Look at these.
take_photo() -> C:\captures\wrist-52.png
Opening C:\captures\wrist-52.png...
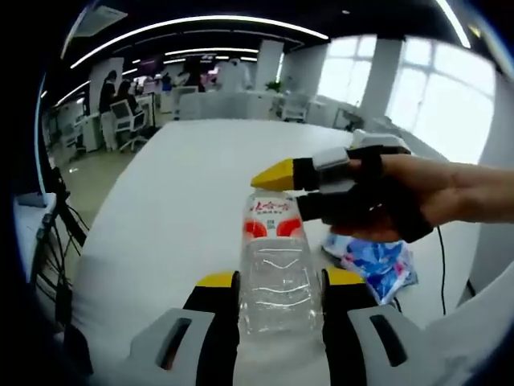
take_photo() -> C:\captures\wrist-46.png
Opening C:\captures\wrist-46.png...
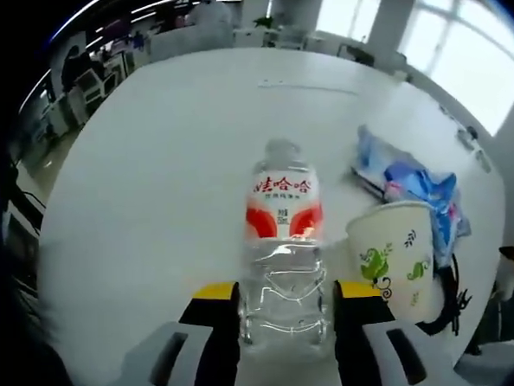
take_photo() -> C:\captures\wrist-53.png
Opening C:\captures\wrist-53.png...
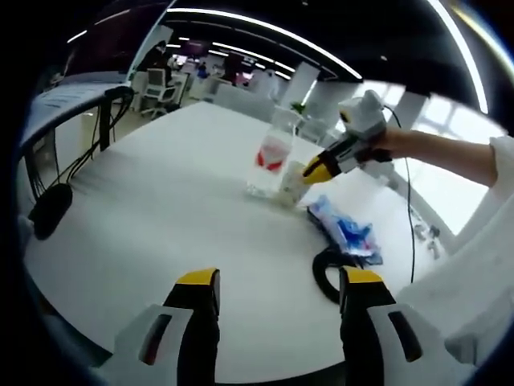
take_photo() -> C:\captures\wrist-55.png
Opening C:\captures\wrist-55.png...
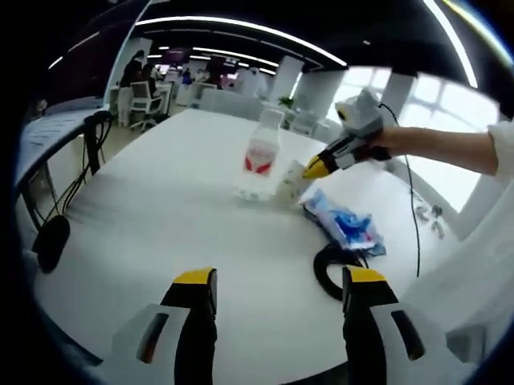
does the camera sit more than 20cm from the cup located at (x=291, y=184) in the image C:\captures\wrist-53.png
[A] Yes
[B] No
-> A
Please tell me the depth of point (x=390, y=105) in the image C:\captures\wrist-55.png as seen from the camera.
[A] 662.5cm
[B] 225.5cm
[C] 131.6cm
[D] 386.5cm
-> B
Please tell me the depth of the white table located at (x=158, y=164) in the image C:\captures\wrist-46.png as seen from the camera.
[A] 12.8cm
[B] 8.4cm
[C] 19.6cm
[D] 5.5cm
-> C
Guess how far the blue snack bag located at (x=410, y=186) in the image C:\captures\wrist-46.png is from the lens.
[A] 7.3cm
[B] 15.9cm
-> B
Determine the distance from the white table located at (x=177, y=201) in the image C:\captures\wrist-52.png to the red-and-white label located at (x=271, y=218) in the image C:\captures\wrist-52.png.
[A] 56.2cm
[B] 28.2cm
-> B
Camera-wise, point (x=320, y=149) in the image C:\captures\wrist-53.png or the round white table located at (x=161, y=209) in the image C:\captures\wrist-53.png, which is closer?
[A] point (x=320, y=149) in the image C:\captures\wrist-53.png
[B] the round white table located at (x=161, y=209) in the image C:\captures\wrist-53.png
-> B
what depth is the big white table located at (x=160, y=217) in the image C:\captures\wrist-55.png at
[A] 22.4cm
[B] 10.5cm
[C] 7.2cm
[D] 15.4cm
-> A
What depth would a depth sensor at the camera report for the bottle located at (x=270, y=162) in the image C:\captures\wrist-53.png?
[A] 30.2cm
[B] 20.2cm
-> A
